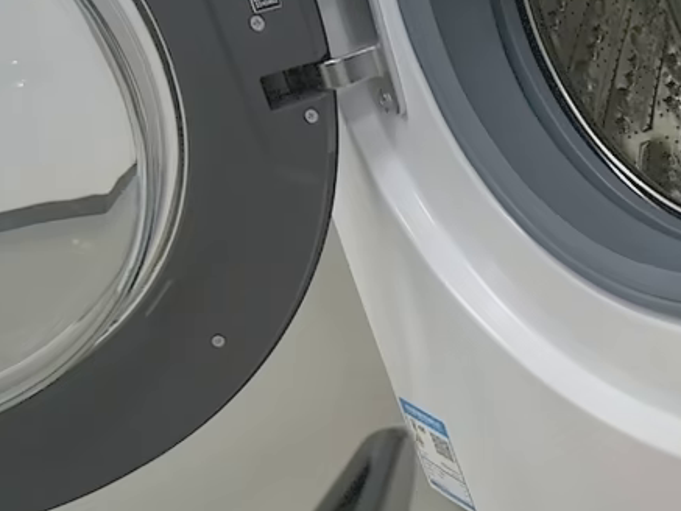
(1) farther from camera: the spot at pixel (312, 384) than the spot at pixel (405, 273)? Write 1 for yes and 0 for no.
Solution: 1
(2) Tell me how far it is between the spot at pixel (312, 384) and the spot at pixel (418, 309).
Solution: 0.47 m.
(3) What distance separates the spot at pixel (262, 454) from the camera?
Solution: 0.94 m.
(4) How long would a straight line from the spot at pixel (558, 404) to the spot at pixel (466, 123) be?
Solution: 0.19 m.
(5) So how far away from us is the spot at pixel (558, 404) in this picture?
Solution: 0.49 m.
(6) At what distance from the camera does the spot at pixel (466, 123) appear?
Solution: 0.48 m.
